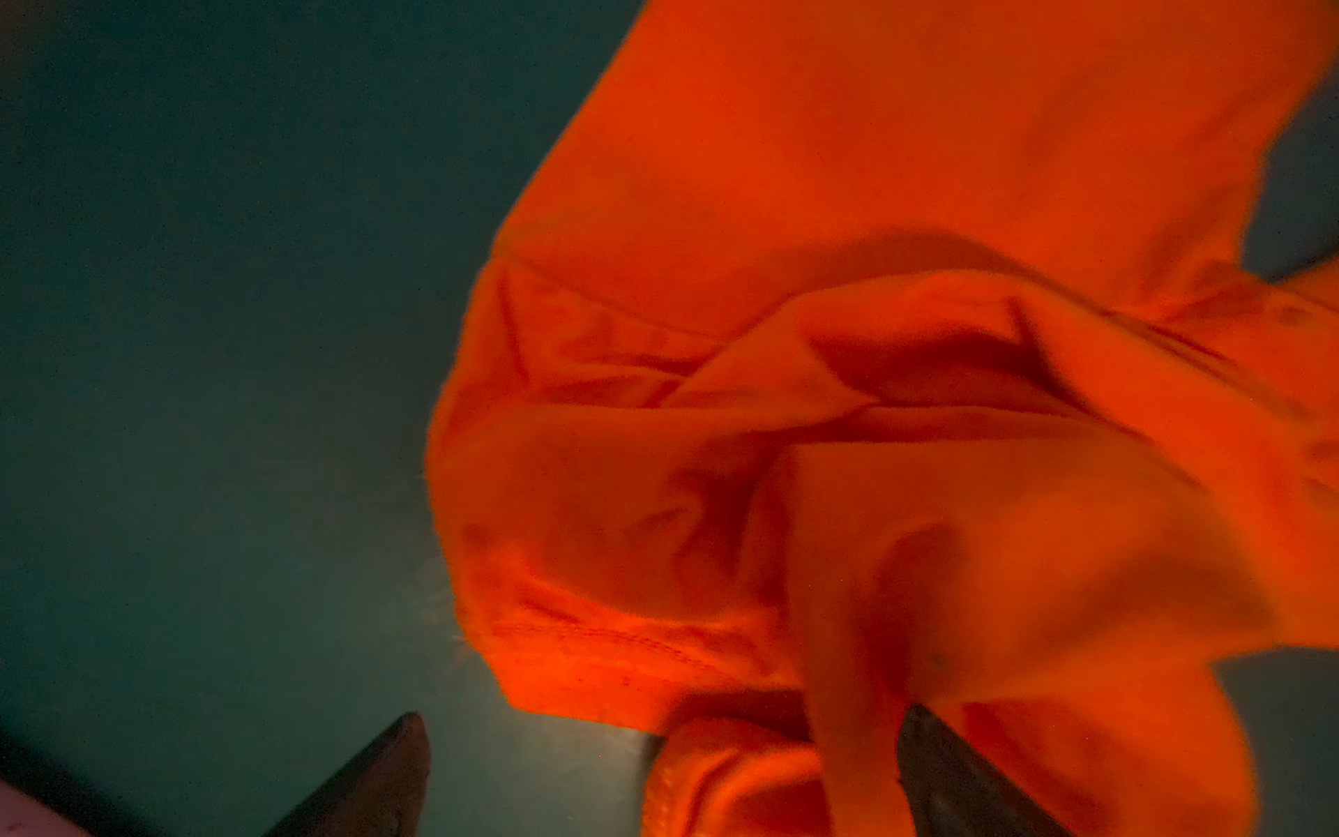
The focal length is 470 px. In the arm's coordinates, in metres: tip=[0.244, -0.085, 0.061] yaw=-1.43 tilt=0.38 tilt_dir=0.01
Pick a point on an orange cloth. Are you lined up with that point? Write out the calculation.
Orange cloth: pixel (886, 423)
Where the gripper would land: (651, 620)
Error right in the picture ≈ 0.063 m
Error up in the picture ≈ 0.052 m
Picture right, in the arm's axes = (cos(yaw), sin(yaw)) = (cos(-1.43), sin(-1.43)) = (0.140, -0.990)
Picture up, in the arm's axes = (-sin(yaw), cos(yaw)) = (0.990, 0.140)
Move = error right × picture right + error up × picture up = 0.063 × (0.140, -0.990) + 0.052 × (0.990, 0.140) = (0.060, -0.055) m
New position = tip + move = (0.244, -0.085) + (0.060, -0.055) = (0.304, -0.140) m
Length of the move = √(0.060² + (-0.055)²) = 0.081 m
Lined up (within 0.02 m)? 0.081 ≥ 0.02, so no
